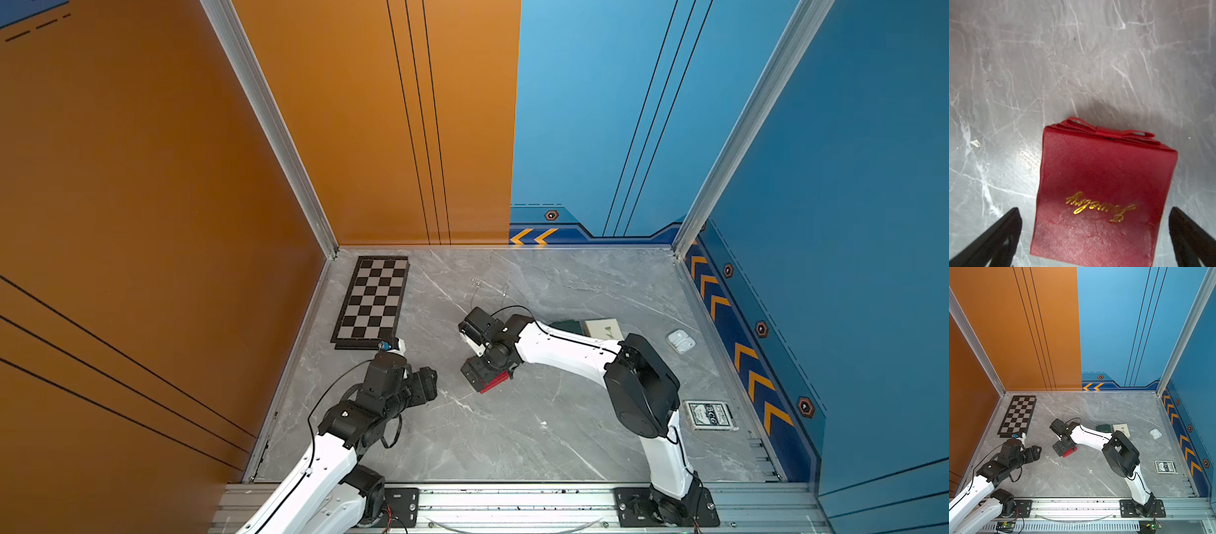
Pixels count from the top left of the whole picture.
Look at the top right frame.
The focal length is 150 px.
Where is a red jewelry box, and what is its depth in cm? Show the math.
Position in the image: (1102, 184)
Endpoints: (1039, 183), (1163, 209)
Span in the image = sqrt((1163 - 1039)**2 + (209 - 183)**2) = 127 px
Actual span ~ 8.1 cm
Depth = focal length * actual span / span in the image = 150 * 8.1 / 127 = 9.6 cm
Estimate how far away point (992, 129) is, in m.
0.128
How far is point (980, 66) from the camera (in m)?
0.122
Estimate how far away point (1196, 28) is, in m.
0.116
